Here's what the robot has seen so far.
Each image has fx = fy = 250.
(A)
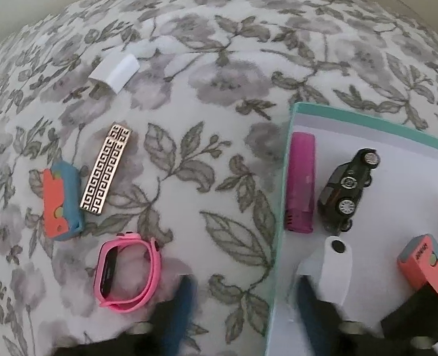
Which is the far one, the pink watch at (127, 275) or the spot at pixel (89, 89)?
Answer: spot at pixel (89, 89)
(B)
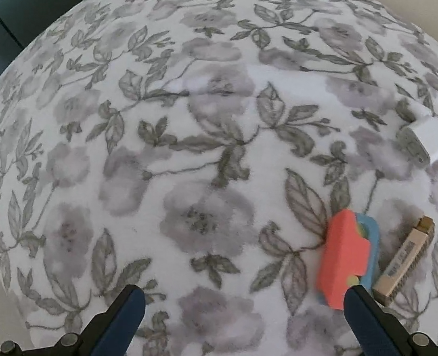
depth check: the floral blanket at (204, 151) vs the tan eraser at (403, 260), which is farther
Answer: floral blanket
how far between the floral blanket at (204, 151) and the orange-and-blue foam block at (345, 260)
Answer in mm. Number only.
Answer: 139
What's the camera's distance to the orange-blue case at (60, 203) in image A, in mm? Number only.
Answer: 189
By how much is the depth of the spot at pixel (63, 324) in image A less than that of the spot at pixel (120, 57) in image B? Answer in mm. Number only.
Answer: 106
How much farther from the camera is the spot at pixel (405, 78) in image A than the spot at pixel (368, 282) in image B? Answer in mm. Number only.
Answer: 85
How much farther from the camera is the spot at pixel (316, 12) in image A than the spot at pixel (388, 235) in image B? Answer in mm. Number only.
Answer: 109
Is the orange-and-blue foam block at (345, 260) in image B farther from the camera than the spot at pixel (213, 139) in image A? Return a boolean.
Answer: false
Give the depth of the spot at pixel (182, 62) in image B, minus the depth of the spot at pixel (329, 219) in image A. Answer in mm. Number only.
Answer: 99
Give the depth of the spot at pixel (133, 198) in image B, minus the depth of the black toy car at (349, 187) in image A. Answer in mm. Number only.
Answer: 46
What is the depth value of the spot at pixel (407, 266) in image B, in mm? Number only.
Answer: 136
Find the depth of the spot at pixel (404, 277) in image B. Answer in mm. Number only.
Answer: 136
